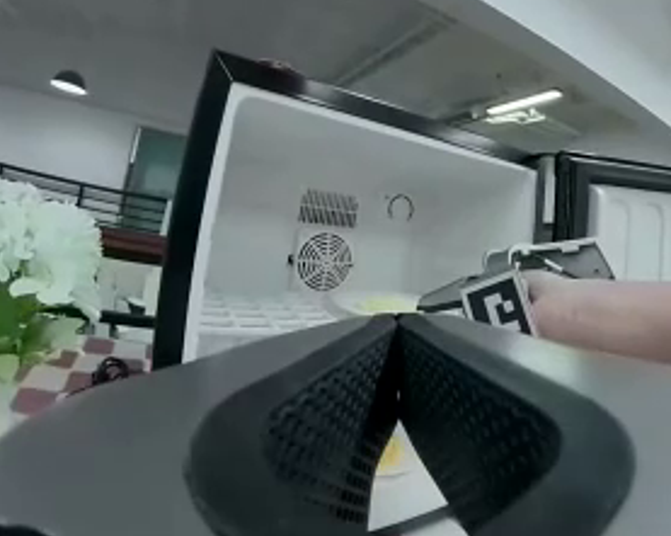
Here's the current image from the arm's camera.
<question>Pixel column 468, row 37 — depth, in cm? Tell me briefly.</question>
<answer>The estimated depth of pixel column 468, row 37 from the camera is 270.9 cm.</answer>
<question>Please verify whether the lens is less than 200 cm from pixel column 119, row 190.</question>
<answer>no</answer>
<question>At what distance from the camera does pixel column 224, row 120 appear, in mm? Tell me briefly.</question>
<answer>Pixel column 224, row 120 lies at roughly 257 mm from the camera.</answer>
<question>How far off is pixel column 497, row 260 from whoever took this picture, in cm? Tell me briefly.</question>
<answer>Pixel column 497, row 260 sits 31.4 cm from the camera.</answer>
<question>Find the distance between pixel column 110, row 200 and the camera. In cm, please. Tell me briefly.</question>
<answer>The range from the camera to pixel column 110, row 200 is 528.2 cm.</answer>
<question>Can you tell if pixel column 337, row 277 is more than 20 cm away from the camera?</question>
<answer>yes</answer>
